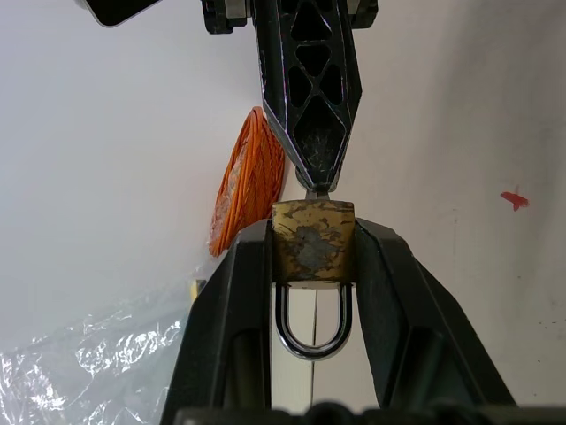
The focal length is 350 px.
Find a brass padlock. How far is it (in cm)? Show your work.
Position in the image: (313, 239)
Endpoints: (313, 200), (313, 359)
Size in the image = 359 − 200 = 159 px
True size ≈ 4.3 cm
Distance = focal length × true size / size in the image = 350 × 4.3 / 159 = 9.5 cm
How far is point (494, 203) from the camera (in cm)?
17.0
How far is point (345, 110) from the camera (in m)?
0.098
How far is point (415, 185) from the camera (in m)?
0.233
